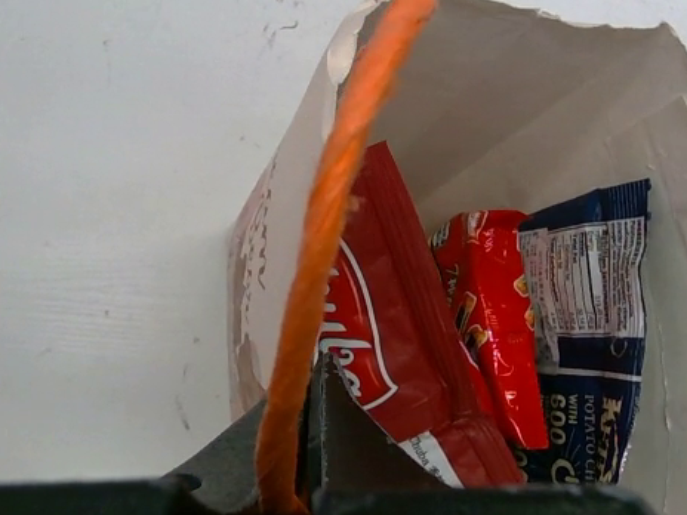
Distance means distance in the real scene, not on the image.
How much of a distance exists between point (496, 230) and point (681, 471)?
12.3 cm

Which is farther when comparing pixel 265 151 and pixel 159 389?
pixel 265 151

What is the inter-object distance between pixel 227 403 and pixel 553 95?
27.7 centimetres

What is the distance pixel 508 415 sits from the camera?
9.20 inches

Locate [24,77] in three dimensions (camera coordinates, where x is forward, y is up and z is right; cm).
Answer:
(41.1, 12.8, -22.8)

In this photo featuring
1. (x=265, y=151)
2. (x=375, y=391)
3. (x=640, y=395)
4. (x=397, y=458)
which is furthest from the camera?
(x=265, y=151)

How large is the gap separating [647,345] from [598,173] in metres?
0.072

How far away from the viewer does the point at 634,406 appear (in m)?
0.216

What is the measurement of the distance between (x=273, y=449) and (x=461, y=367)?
0.133 metres

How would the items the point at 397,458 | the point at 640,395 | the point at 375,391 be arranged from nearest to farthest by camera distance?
the point at 397,458 < the point at 375,391 < the point at 640,395

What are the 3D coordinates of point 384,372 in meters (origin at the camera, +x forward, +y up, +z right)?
(0.200, -0.040, 0.014)

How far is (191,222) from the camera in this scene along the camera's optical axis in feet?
1.349

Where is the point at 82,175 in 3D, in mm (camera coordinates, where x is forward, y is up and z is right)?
(403, 57, -182)

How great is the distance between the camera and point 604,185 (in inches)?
9.28

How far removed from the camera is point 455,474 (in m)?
0.209

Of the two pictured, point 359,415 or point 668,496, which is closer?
point 359,415

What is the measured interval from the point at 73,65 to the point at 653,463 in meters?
0.435

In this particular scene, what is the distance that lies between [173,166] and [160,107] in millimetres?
48

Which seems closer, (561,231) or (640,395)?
(640,395)

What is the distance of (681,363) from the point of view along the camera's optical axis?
209 millimetres

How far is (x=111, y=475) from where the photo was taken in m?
0.359

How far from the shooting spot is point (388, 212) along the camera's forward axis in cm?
19.6

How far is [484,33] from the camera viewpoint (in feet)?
0.639
